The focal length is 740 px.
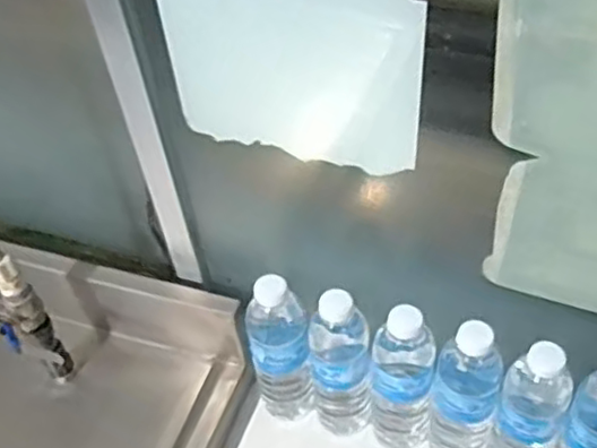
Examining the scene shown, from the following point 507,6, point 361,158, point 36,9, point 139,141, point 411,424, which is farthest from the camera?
point 36,9

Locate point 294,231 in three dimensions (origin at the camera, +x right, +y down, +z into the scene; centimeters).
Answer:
(-0.3, 0.7, 70.8)

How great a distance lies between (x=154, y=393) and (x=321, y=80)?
417 mm

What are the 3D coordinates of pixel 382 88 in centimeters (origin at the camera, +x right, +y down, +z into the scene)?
(6.2, -9.8, 53.6)

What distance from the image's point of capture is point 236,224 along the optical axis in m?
0.723

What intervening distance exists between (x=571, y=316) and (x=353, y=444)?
27.1cm

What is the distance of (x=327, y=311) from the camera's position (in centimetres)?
66.8

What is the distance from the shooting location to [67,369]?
797 millimetres

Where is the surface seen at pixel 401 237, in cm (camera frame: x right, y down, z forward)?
(9.6, 1.2, 68.0)

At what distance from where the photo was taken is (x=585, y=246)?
1.870 ft

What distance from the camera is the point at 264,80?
573 mm

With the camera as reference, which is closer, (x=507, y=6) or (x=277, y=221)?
(x=507, y=6)

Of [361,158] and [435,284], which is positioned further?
[435,284]

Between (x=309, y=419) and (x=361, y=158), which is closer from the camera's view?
(x=361, y=158)

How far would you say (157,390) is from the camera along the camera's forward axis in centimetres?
80.4

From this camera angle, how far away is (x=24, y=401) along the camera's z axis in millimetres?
809

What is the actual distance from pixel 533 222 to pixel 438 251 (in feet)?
0.424

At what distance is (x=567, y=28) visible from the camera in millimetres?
442

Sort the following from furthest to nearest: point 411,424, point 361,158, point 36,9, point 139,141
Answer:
1. point 36,9
2. point 411,424
3. point 139,141
4. point 361,158

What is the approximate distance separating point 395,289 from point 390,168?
0.161m

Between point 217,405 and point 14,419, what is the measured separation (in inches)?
8.71

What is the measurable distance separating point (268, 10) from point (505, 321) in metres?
0.368

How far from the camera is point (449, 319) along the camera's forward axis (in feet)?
2.290
